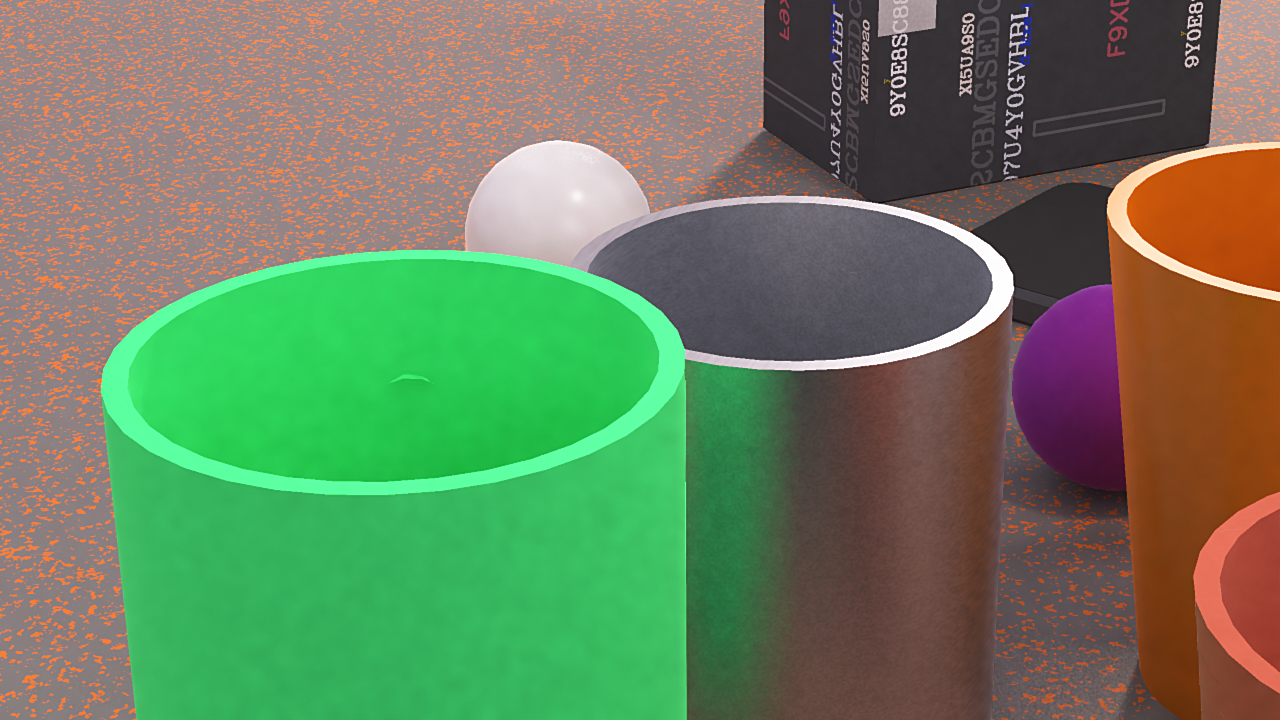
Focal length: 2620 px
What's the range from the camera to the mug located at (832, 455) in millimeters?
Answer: Its depth is about 371 millimeters.
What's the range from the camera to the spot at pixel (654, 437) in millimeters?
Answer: Its depth is about 294 millimeters.
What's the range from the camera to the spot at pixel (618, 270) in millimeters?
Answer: Its depth is about 413 millimeters.
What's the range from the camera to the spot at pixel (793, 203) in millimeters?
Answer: Its depth is about 424 millimeters.
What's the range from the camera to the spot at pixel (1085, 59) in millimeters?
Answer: Its depth is about 647 millimeters.
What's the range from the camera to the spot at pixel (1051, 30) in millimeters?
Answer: Its depth is about 639 millimeters.
